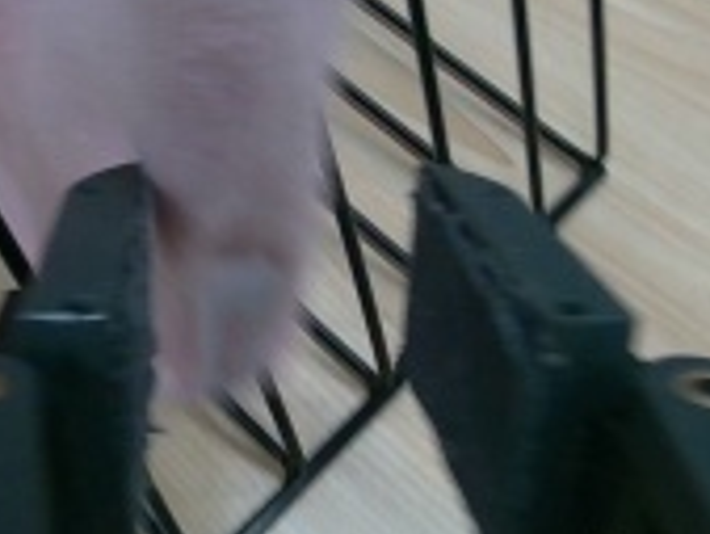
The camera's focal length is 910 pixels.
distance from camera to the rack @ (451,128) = 27.1 cm
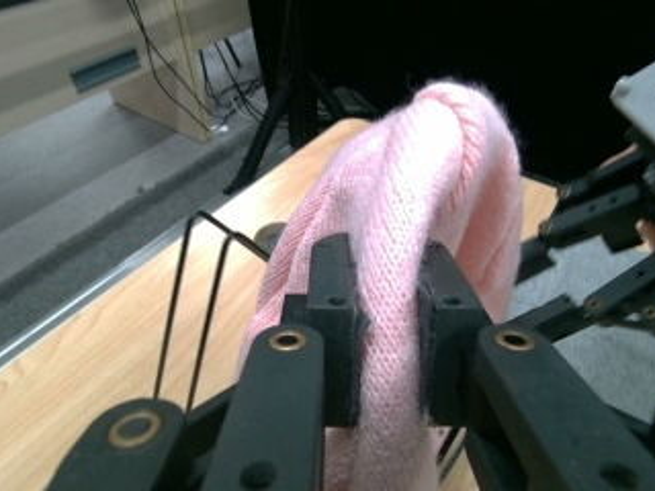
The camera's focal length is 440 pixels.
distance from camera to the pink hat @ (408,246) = 9.0 cm
